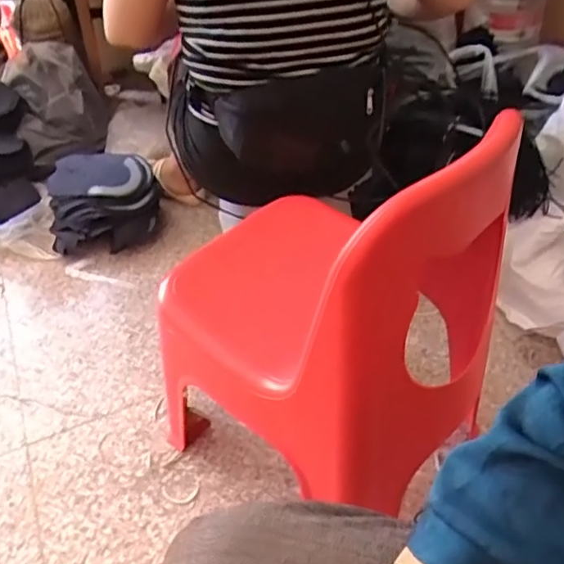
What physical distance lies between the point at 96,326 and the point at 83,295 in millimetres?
111

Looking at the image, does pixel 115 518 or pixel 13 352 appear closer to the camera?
pixel 115 518

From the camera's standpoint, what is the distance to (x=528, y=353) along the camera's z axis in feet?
3.506

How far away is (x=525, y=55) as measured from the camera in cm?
142.9

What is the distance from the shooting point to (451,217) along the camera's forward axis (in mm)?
486

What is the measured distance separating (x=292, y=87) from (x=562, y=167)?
2.195 feet

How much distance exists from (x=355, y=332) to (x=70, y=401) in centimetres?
69.0

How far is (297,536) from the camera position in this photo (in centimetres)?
38.5

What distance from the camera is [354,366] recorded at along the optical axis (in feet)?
1.925

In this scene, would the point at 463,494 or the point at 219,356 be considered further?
the point at 219,356

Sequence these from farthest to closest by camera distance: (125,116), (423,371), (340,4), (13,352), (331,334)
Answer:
(125,116)
(13,352)
(423,371)
(340,4)
(331,334)

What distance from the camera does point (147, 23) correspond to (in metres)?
1.021

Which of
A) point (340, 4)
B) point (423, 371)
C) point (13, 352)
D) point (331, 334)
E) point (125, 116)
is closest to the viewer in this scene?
point (331, 334)

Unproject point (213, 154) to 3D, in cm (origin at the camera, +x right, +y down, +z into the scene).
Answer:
(-11.7, -21.8, 99.7)

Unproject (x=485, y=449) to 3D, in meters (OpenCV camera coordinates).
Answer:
(0.111, 0.092, 0.322)

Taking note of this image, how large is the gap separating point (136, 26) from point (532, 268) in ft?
2.780

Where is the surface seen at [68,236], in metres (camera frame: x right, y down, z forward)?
(-0.491, -0.103, 1.341)

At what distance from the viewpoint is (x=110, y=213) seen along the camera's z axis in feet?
4.346

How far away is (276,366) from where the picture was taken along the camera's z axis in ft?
2.324

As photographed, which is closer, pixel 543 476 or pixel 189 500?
pixel 543 476

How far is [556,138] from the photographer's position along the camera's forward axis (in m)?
1.252

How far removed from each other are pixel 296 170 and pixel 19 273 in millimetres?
742

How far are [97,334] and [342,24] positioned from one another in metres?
0.735
